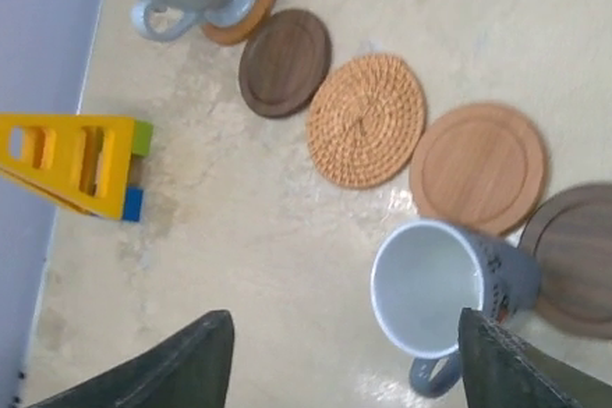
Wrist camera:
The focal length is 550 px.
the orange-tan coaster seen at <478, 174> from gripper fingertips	22.8 cm
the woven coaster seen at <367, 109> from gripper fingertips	27.5 cm
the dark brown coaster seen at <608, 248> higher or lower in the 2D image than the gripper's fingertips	higher
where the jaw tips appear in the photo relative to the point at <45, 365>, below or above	above
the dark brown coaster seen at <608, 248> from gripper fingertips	21.7 cm
